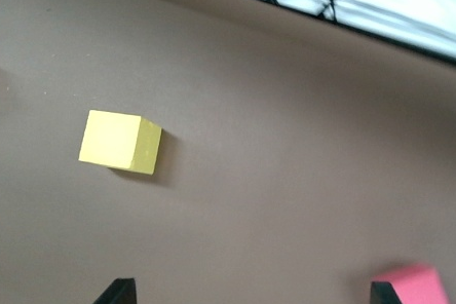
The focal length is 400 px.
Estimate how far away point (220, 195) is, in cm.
47.9
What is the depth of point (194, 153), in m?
0.49
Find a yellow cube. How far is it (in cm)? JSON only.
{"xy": [119, 141], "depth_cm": 43.8}
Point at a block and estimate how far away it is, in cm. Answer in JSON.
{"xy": [416, 282], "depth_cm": 39.0}
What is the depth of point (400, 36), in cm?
49.0
